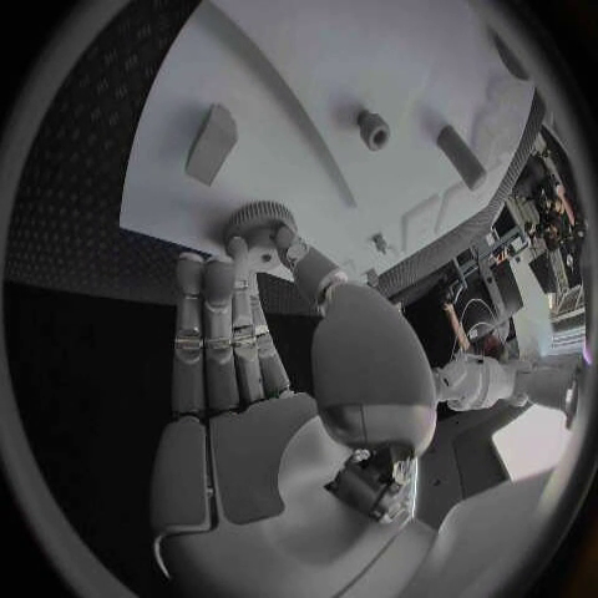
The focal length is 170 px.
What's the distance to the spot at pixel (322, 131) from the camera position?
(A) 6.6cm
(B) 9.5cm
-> A
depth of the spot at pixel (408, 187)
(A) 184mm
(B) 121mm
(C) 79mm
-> B
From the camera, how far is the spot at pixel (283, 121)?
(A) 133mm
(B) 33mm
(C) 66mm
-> C
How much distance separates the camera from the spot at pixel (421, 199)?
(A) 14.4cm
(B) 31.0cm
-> A
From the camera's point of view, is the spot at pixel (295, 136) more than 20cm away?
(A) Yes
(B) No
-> B
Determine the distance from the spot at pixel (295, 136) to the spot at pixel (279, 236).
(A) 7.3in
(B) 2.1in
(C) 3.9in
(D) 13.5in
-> B
